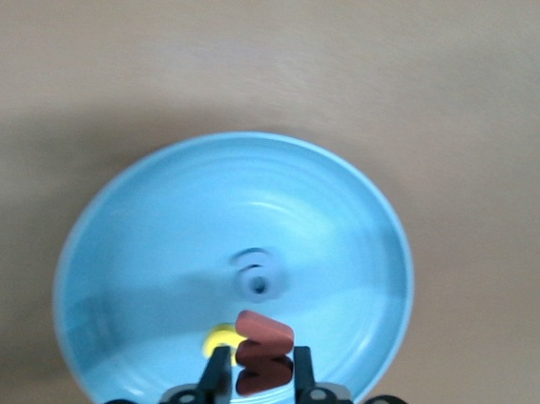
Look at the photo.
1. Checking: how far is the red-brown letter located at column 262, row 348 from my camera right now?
Roughly 5.7 inches
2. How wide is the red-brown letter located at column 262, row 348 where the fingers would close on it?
Roughly 0.8 inches
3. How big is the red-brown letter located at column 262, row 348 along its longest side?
Roughly 1.2 inches
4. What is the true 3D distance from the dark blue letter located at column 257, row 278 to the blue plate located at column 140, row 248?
Roughly 2.7 inches
